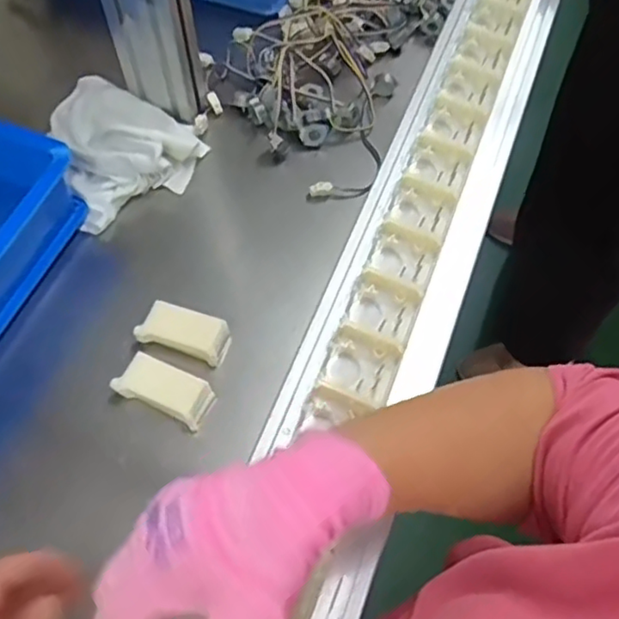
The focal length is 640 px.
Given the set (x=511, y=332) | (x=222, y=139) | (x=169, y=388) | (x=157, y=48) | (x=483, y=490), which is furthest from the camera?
(x=511, y=332)

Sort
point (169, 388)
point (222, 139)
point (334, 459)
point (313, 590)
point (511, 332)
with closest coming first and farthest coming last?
point (334, 459)
point (313, 590)
point (169, 388)
point (222, 139)
point (511, 332)

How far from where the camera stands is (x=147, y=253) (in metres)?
0.82

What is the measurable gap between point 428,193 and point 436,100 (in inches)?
4.20

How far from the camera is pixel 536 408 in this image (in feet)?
1.14

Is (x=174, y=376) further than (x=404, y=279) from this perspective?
Yes

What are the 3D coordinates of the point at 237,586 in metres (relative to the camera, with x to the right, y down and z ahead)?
(-0.031, 0.118, 0.274)

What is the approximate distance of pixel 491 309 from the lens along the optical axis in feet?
5.30

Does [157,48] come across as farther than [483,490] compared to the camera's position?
Yes

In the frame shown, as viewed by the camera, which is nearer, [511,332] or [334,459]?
[334,459]

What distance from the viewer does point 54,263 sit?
2.234ft

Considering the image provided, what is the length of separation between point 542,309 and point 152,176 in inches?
41.02

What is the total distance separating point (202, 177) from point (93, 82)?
163 mm

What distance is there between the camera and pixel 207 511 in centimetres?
29.3

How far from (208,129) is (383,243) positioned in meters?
0.36

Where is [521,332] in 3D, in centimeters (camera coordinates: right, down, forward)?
(51.6, 5.5, 156.9)

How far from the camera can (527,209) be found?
1.39 meters

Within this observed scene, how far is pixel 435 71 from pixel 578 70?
50.4cm

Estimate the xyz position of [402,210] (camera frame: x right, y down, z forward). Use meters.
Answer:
(0.079, -0.085, 0.549)

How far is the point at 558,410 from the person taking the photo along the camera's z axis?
35.2 cm

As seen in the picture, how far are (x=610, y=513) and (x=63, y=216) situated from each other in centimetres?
58.5

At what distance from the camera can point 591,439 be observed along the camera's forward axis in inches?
12.14

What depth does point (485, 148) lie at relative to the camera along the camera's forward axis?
1325mm
